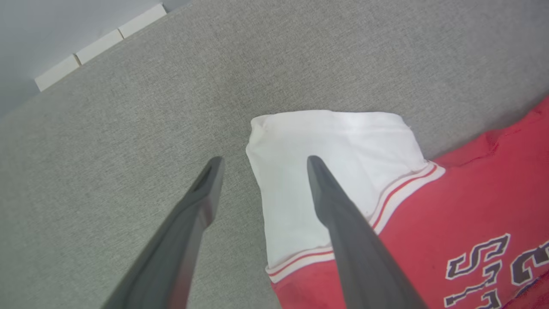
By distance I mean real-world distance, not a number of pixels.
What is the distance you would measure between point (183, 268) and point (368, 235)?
5.7 centimetres

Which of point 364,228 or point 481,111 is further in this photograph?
point 481,111

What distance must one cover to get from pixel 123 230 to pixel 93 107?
0.111 m

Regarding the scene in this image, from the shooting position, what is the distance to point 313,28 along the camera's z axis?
0.608 ft

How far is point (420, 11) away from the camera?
0.190 meters

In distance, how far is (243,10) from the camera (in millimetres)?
185

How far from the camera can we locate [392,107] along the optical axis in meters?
0.185

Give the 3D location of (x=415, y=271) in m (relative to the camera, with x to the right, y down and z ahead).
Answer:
(0.132, 0.115, 0.187)

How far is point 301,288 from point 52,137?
0.835 feet

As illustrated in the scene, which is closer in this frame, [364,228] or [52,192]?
[364,228]

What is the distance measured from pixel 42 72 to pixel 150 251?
0.246 m

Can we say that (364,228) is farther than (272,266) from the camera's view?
No

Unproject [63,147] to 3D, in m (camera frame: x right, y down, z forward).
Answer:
(-0.185, 0.001, 0.176)

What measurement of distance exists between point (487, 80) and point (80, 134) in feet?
1.240

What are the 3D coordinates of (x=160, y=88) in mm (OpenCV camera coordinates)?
(-98, -50, 180)

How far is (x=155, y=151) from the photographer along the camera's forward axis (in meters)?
0.178

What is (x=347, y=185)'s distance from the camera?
0.580 feet

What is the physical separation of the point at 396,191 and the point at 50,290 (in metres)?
0.326

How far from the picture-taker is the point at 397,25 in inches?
7.40

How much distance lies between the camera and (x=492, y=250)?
7.46 inches

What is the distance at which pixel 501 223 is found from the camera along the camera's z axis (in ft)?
0.640
